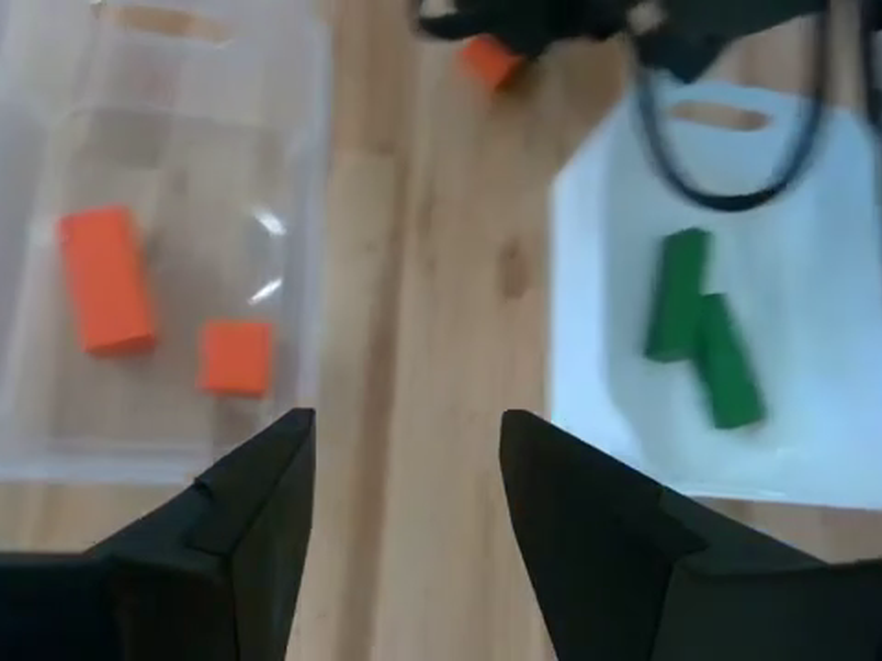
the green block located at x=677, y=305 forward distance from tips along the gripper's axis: 21.6 cm.
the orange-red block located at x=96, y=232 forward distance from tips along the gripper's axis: 16.3 cm.
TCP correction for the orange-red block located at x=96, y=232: 12.8 cm left, 1.0 cm up.
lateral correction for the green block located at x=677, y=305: Right.
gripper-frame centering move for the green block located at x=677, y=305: 16.1 cm right, 4.0 cm down.
